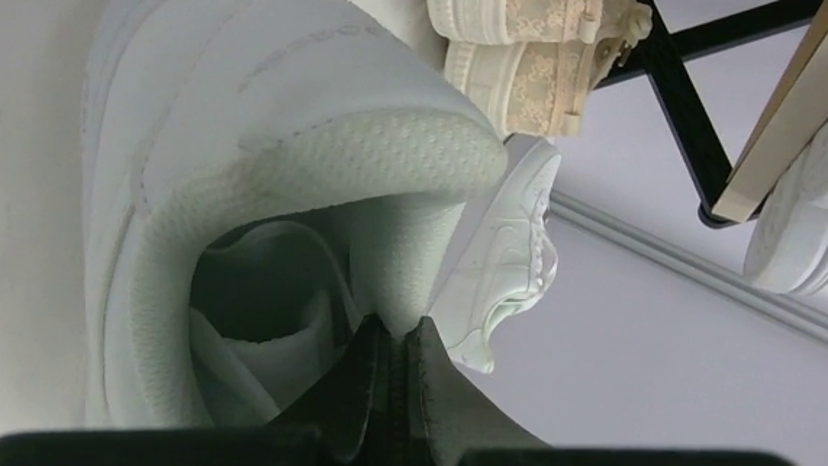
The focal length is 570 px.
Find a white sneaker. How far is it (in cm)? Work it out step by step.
Location: (505, 270)
Edge pixels: (463, 239), (556, 271)
Size in pixels = sqrt((556 - 463)**2 + (271 - 239)**2) = 98 px
Physical size ~ 10.7 cm
Distance from the camera = focal length * physical size / size in pixels = 570 * 10.7 / 98 = 62.2 cm
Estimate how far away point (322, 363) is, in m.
0.14
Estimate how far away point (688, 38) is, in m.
0.46
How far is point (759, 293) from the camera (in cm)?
78.9
